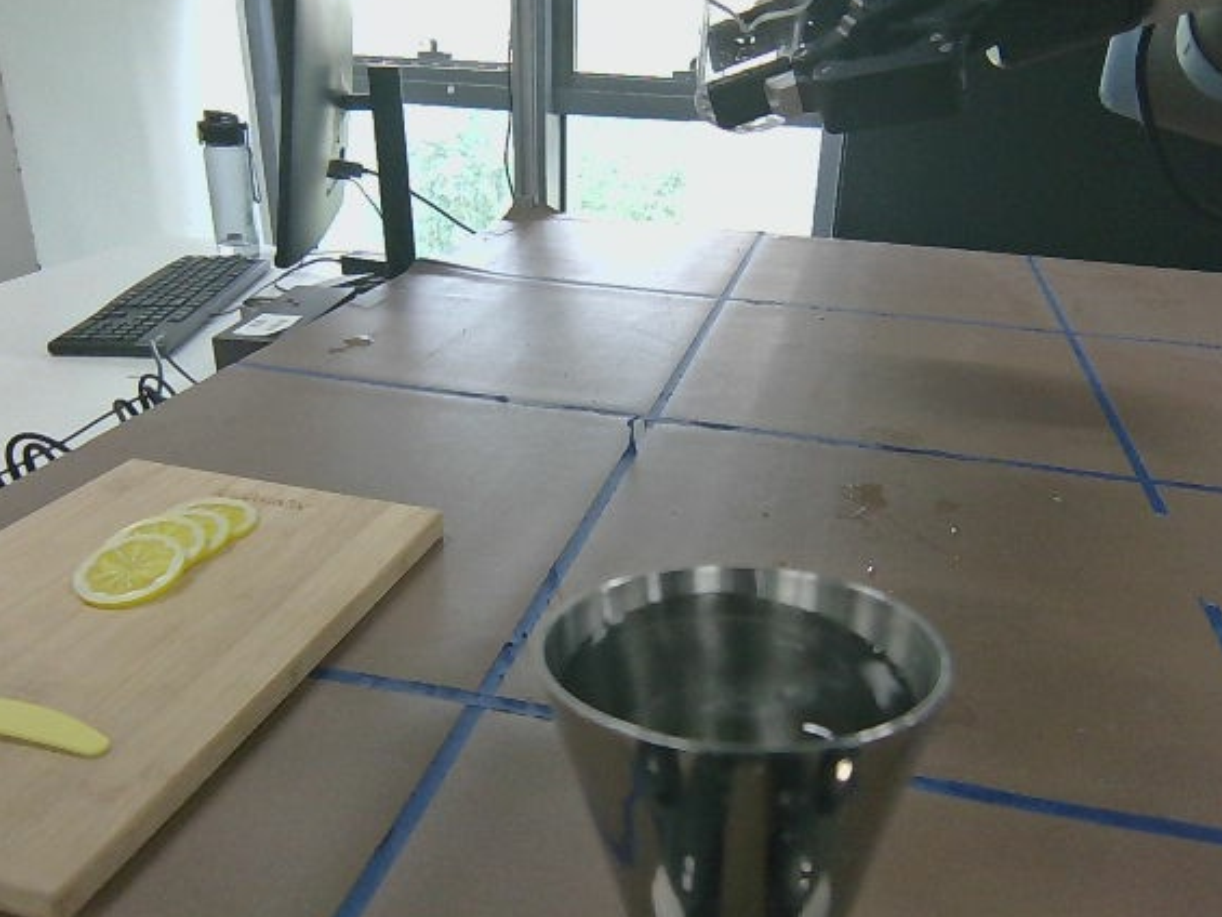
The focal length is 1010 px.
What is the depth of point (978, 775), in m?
0.48
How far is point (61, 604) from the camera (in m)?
0.54
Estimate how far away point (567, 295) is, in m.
1.20
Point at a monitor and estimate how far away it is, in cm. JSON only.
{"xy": [312, 33], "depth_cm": 112.0}
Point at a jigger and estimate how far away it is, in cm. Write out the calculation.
Pixel: (745, 838)
Endpoints: (574, 767), (911, 767)
Apparent span = 911 - 574 = 337 px
Actual span: about 5.5 cm
Depth = focal length * actual span / apparent span = 1010 * 5.5 / 337 = 16.5 cm
